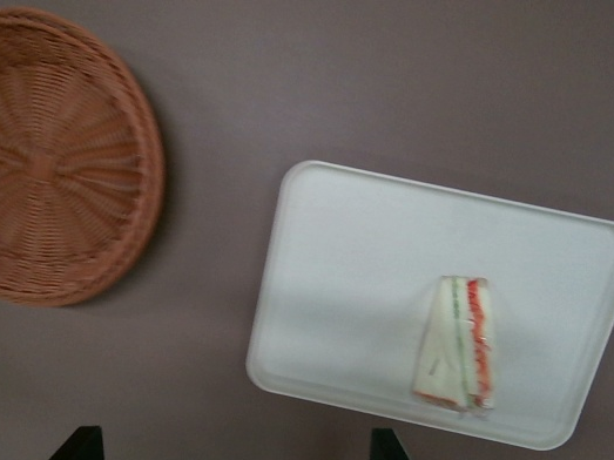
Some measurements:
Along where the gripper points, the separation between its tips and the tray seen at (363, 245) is 13.6 inches.
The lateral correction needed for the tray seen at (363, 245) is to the right.
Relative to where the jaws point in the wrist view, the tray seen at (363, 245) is 1.6 inches up.
